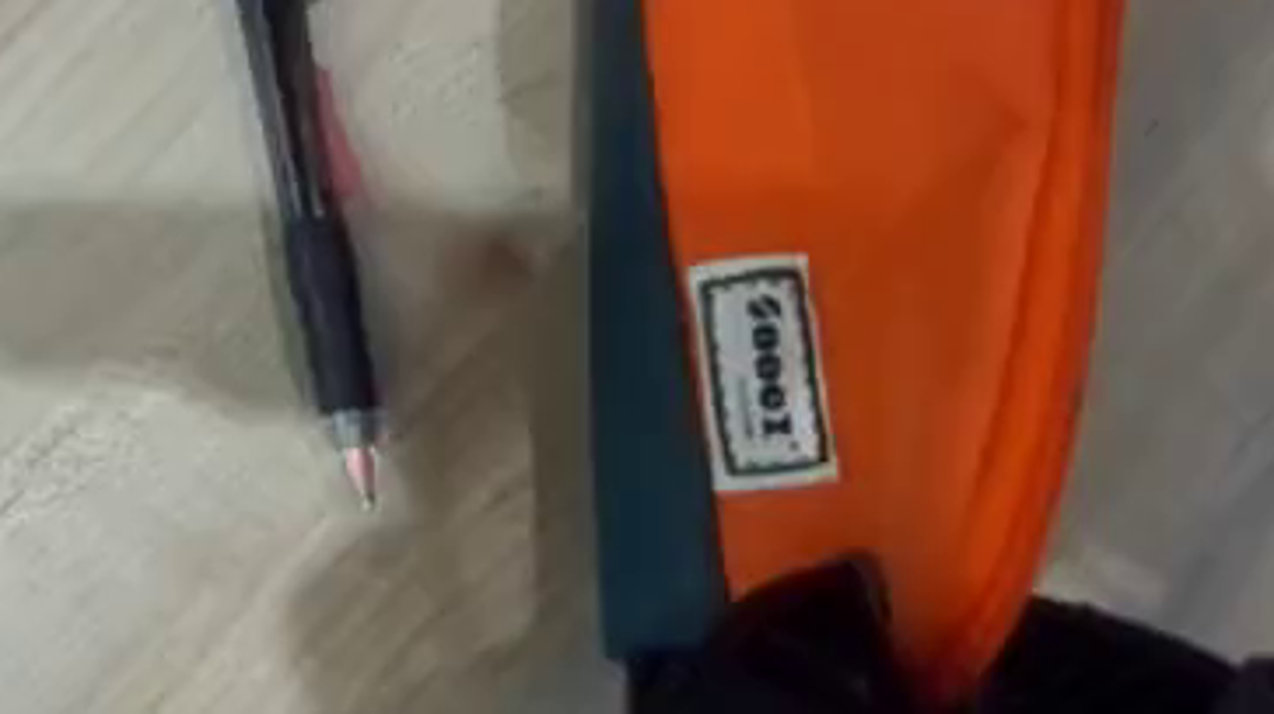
* **viewer distance to the small white label:** 8 in
